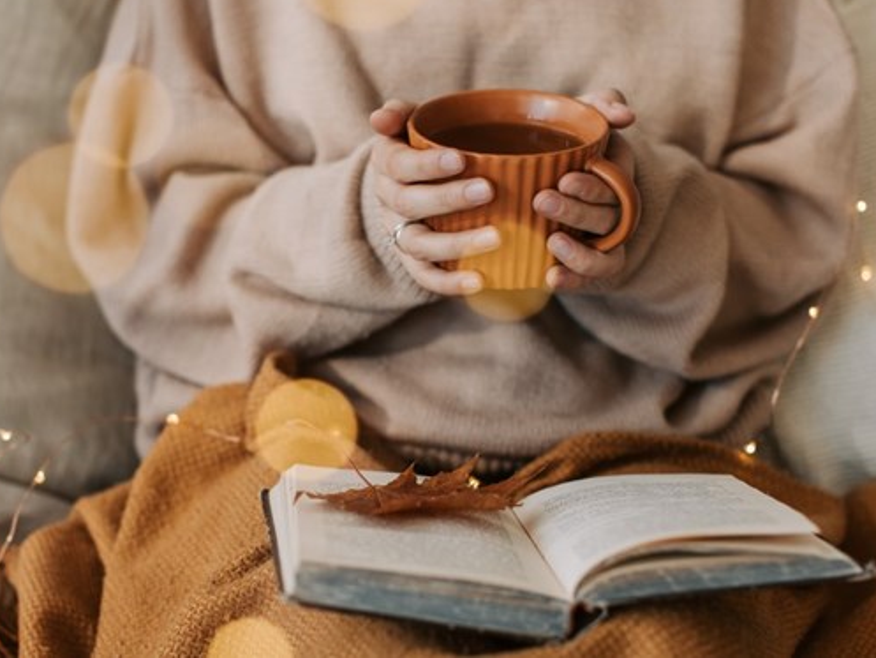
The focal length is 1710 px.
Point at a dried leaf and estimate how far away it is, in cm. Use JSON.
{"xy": [429, 493], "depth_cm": 73.7}
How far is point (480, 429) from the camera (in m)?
0.894
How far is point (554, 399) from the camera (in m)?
0.905
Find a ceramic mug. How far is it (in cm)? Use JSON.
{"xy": [520, 173], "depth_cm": 72.8}
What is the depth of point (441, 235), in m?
0.762
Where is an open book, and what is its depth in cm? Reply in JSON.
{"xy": [543, 551], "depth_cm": 72.2}
